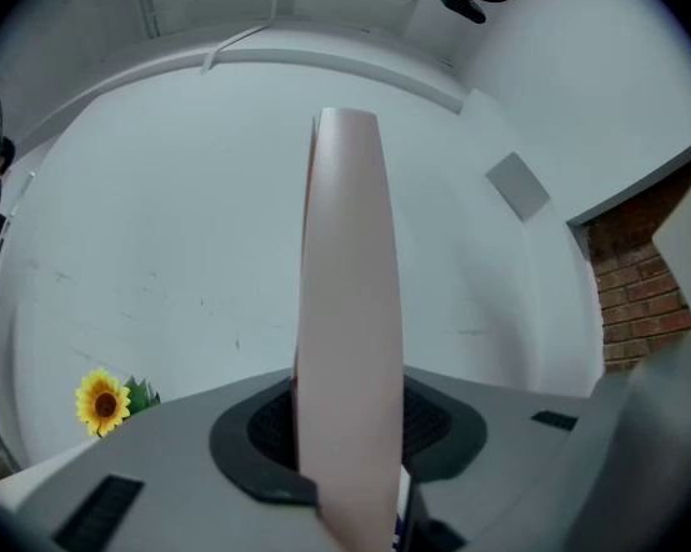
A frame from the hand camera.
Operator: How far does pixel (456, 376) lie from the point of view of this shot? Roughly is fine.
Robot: 339 mm
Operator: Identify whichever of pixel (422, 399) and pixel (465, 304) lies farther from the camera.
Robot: Pixel (465, 304)
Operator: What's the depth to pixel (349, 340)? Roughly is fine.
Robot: 76 mm
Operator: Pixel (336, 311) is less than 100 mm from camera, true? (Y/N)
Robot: Y
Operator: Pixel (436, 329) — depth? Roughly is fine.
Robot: 356 mm
